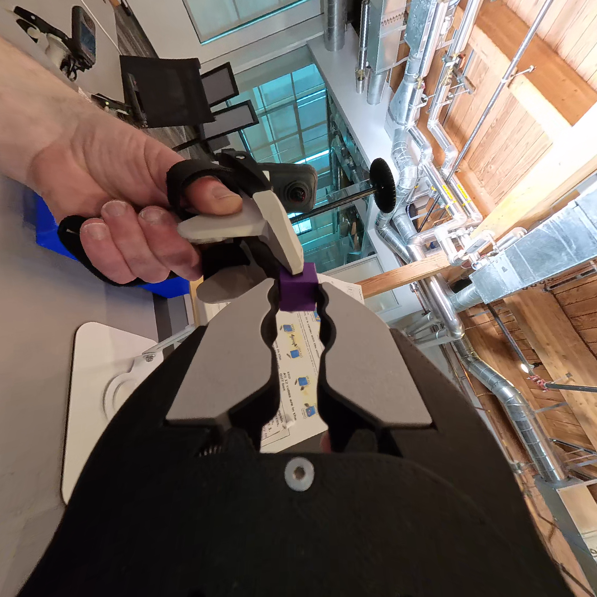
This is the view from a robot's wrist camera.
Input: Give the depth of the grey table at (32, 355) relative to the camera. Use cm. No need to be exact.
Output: 28 cm
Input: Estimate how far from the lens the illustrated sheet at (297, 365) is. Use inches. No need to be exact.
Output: 16 in
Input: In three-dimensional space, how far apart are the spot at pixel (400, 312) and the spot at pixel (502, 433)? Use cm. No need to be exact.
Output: 222 cm
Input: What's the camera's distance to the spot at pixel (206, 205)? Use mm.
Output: 142 mm
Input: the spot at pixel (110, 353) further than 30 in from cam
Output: no
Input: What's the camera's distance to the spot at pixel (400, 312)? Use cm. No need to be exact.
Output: 401 cm
